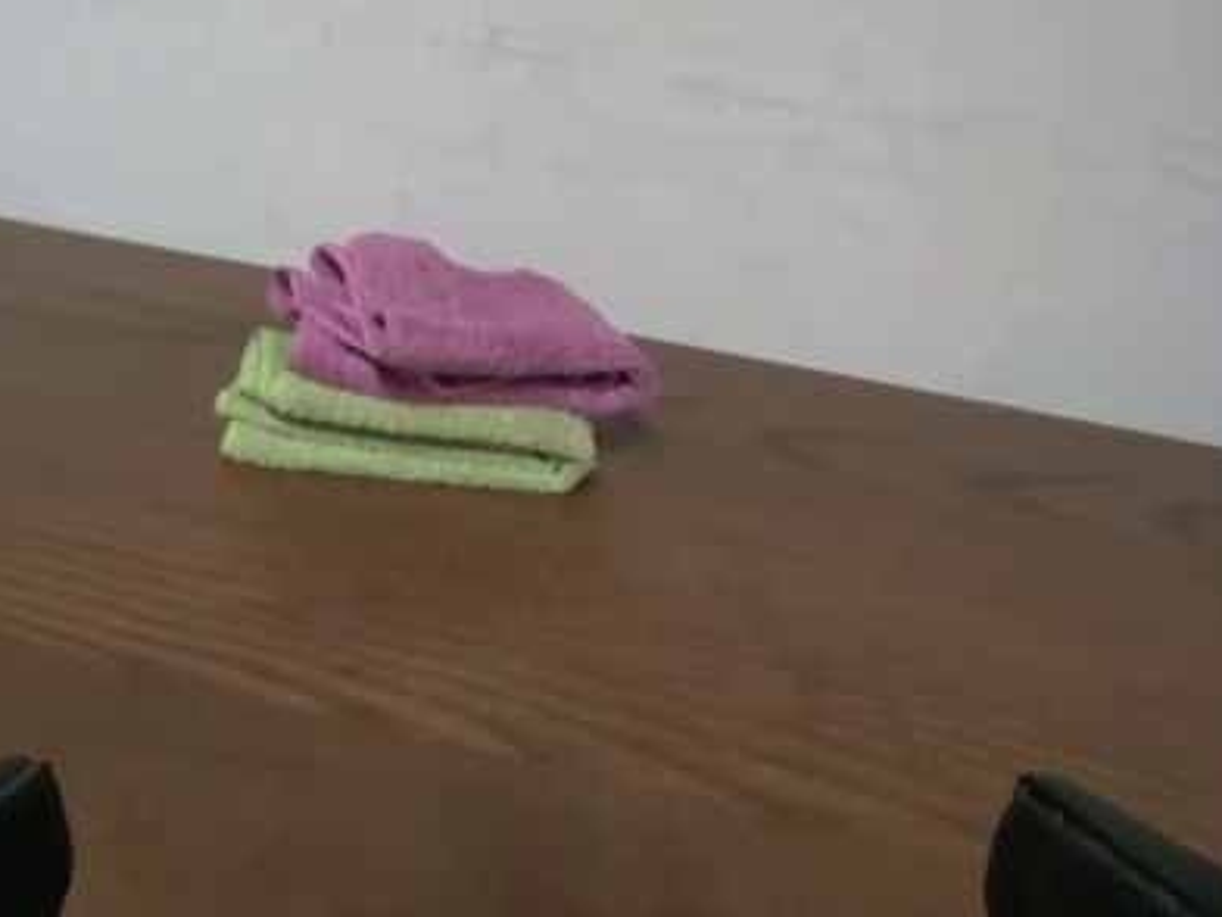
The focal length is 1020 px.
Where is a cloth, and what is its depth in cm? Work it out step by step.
Pixel: (322, 428)
Edge pixels: (230, 387), (574, 486)
Size in the image = sqrt((574 - 230)^2 + (486 - 387)^2) = 358 px
True size: about 15.6 cm
Distance = focal length * true size / size in the image = 1020 * 15.6 / 358 = 44.4 cm
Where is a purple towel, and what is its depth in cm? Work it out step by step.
Pixel: (428, 332)
Edge pixels: (272, 297), (648, 359)
Size in the image = sqrt((648 - 272)^2 + (359 - 297)^2) = 381 px
True size: about 16.9 cm
Distance = focal length * true size / size in the image = 1020 * 16.9 / 381 = 45.2 cm
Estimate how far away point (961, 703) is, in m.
0.371
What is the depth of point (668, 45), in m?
0.576
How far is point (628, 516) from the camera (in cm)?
45.0
